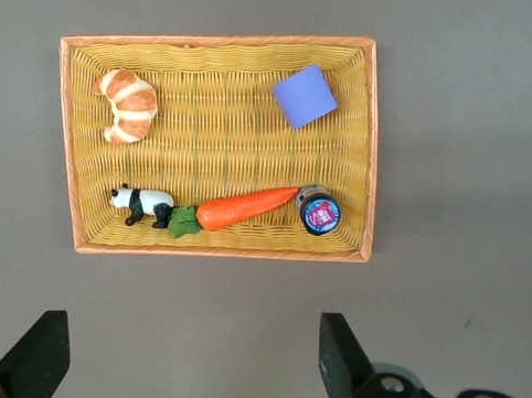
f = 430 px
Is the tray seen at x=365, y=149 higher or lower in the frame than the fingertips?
higher

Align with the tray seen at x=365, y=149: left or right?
right

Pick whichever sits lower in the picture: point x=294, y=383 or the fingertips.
point x=294, y=383

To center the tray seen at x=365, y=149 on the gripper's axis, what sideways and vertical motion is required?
19.2 centimeters to the right and 6.4 centimeters up

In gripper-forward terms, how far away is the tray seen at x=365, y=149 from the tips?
38.0 centimeters

